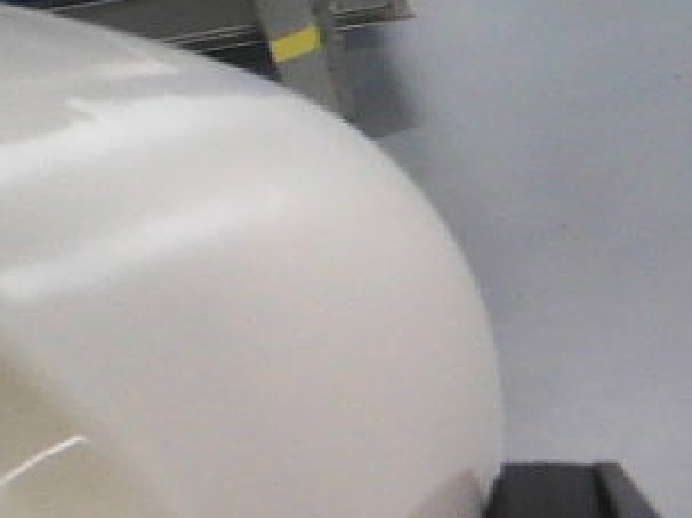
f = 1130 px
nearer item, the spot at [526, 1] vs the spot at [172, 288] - the spot at [172, 288]
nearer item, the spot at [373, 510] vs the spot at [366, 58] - the spot at [373, 510]
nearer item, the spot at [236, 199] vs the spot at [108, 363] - the spot at [108, 363]
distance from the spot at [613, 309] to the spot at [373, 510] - 127.0 cm
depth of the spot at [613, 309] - 132.9 cm
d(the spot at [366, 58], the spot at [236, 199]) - 162.6 cm
